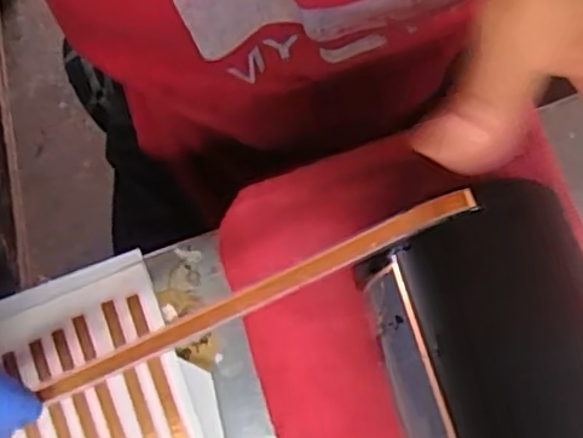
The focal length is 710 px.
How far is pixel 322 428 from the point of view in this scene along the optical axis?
11.48 inches

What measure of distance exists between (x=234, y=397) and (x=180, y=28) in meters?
0.174

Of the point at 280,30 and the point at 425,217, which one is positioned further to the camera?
the point at 280,30

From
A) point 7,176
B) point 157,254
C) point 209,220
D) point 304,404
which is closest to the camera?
point 304,404

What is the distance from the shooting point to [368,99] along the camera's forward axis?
1.380 ft

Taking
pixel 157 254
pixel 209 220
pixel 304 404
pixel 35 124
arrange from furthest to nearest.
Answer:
pixel 35 124 → pixel 209 220 → pixel 157 254 → pixel 304 404

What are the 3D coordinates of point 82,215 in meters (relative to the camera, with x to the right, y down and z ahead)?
(-0.304, -0.006, 1.045)

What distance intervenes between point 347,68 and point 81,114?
0.754 meters

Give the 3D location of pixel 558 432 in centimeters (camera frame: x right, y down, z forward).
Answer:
(7.7, 6.1, 20.9)

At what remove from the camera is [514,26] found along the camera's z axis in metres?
0.208

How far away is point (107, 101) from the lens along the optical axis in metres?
0.654

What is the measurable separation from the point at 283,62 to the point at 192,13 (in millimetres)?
92

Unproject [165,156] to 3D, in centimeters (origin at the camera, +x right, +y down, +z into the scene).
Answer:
(-8.7, -4.3, 48.5)

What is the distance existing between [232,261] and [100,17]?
126 millimetres

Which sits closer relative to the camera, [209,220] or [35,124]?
[209,220]

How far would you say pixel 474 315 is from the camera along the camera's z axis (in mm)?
226

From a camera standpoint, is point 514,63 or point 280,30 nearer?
point 514,63

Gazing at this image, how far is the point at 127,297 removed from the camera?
1.148 ft

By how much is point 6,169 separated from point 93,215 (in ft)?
0.506

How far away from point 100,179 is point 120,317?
76.4 centimetres

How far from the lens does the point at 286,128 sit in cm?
43.2

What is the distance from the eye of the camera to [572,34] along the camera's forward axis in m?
0.205

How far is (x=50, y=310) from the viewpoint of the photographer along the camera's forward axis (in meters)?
0.344
